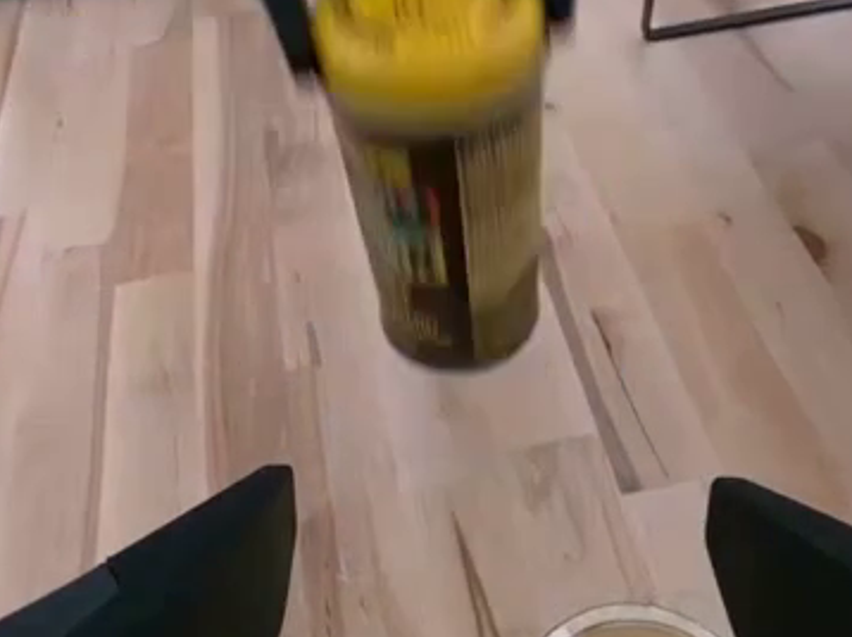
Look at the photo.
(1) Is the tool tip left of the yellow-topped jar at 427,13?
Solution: no
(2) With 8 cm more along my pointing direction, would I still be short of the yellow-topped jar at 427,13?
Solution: no
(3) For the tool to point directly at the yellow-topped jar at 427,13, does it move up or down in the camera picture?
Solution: up
